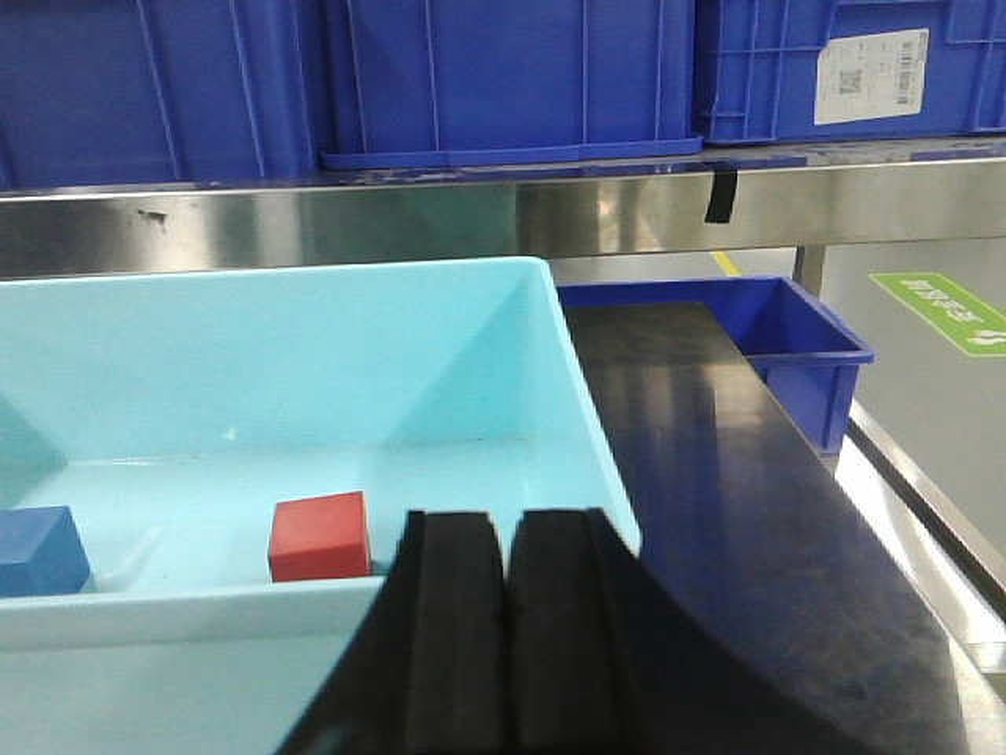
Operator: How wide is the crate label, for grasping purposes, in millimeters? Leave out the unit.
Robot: 101
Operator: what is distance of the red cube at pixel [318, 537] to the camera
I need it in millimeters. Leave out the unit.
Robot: 292
